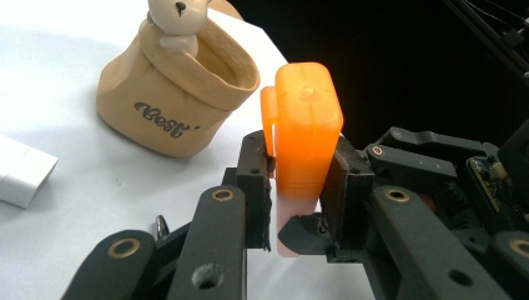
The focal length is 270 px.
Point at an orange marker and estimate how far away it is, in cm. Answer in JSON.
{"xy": [300, 104], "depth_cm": 7.6}
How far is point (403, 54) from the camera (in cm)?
96.5
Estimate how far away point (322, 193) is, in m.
0.096
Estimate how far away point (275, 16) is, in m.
1.179
